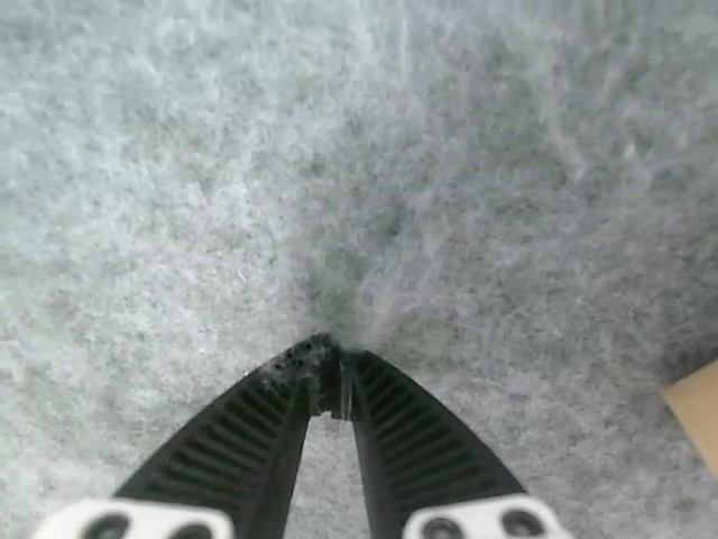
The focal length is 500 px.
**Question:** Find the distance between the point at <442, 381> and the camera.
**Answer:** approx. 120 mm

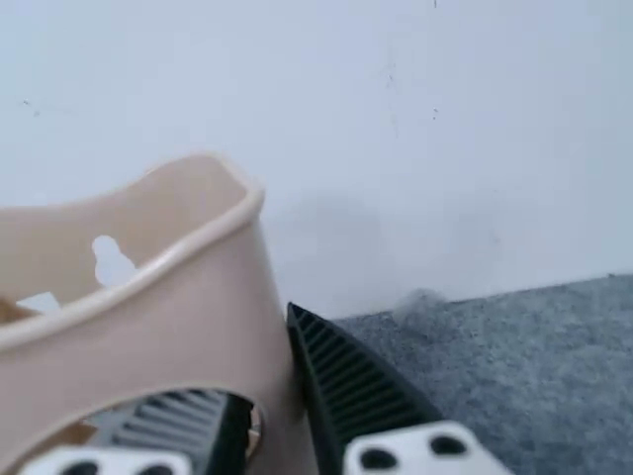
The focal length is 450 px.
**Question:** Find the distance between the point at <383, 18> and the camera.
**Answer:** approx. 235 mm

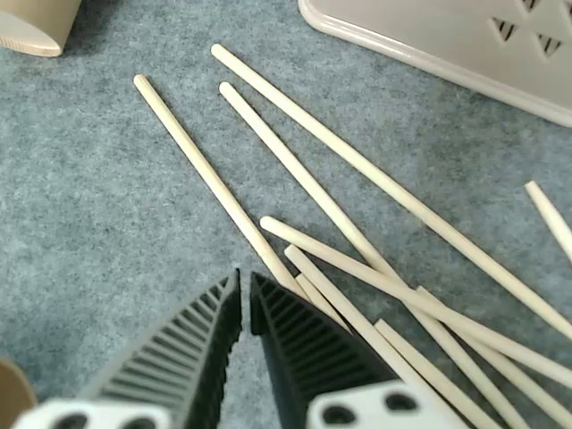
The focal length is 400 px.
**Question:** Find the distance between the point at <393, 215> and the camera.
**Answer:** approx. 168 mm

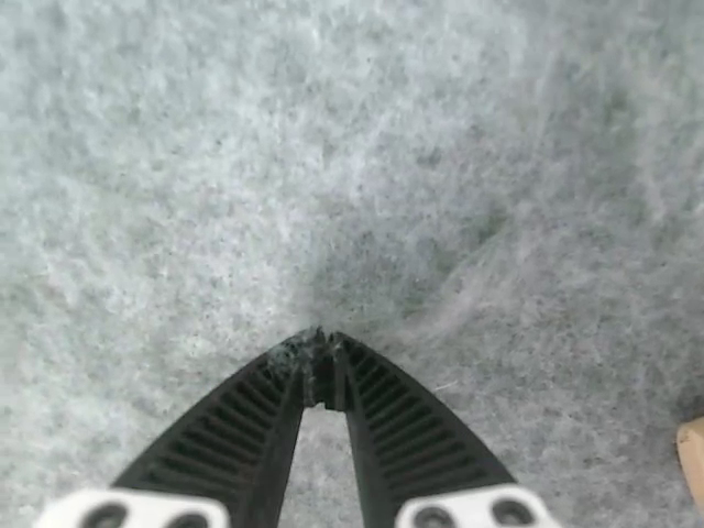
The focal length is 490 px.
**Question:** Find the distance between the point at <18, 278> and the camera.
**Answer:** approx. 114 mm

